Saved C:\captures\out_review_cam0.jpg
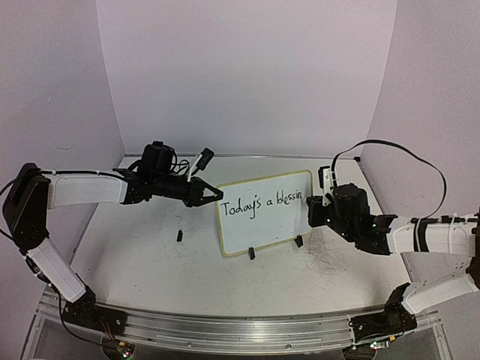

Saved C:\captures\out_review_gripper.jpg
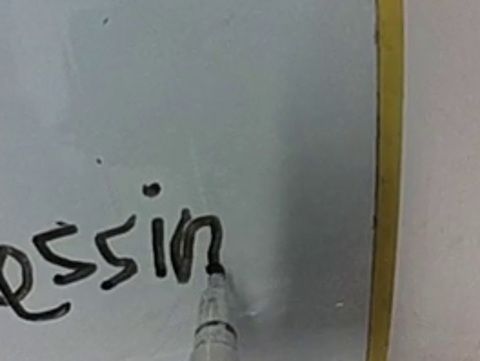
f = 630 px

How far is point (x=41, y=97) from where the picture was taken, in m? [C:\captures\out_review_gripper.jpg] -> 0.128
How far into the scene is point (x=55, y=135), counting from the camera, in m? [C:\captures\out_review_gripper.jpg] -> 0.132
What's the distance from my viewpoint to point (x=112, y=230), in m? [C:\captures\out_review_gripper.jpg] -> 0.143
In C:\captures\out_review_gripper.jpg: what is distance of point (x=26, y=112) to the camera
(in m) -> 0.129
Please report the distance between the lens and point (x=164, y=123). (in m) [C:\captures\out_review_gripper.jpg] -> 0.133
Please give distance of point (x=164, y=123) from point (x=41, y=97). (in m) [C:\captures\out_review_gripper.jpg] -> 0.027
